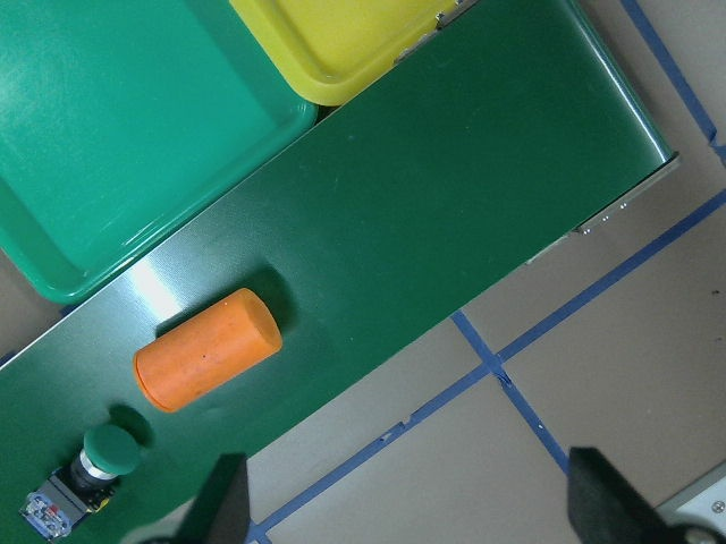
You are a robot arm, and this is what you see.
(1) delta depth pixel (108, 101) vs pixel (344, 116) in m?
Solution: 0.064
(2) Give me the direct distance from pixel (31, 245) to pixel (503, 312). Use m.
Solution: 0.363
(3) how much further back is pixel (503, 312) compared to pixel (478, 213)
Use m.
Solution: 0.086
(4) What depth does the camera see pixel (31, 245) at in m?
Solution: 0.392
